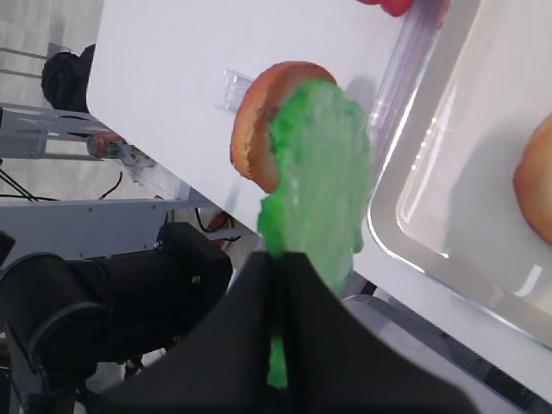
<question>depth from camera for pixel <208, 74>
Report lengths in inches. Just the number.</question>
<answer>16.8</answer>
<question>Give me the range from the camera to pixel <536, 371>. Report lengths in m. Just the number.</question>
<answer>0.252</answer>
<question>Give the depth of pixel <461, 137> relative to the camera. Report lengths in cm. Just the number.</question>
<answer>27.4</answer>
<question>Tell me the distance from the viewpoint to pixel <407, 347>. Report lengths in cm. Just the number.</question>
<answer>55.3</answer>
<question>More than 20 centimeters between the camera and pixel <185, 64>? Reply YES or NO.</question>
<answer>YES</answer>
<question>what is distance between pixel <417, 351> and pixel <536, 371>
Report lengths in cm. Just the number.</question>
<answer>31.1</answer>
